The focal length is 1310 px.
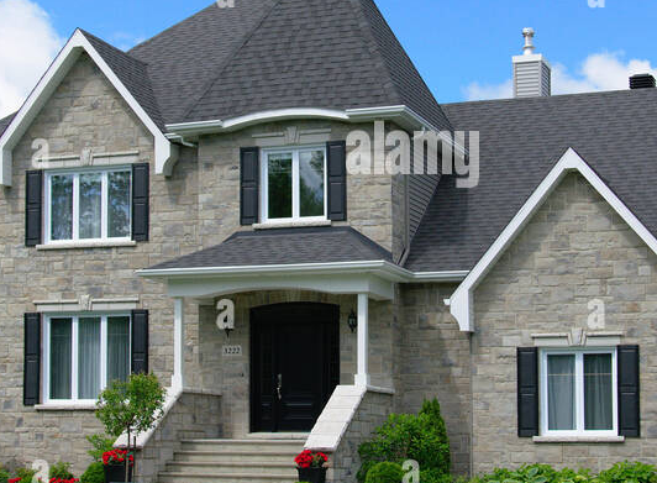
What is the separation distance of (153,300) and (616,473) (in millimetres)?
9268

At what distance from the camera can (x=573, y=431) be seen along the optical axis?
2147 centimetres

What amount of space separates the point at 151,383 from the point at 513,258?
6366mm

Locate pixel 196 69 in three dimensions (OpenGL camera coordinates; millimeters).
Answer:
(-2671, 3507, -26937)

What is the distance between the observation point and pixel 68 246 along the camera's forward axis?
83.7 feet

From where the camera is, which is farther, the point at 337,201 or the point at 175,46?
the point at 175,46

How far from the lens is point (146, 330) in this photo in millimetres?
24621

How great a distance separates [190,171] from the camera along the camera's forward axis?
25212mm

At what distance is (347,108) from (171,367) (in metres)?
5.79

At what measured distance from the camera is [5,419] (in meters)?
25.7

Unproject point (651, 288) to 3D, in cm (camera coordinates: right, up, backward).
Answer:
(524, -76, -2104)

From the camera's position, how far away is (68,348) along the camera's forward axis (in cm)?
2548

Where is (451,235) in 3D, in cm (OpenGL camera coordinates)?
(228, 12, -2419)

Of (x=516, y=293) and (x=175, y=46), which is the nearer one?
(x=516, y=293)

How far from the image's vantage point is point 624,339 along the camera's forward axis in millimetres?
21181

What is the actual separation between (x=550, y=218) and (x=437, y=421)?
389cm

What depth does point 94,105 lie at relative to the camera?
25697 mm

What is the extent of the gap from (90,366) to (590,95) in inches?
456

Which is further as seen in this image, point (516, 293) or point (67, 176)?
point (67, 176)

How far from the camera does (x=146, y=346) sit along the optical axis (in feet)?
80.7

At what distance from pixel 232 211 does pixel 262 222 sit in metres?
0.68
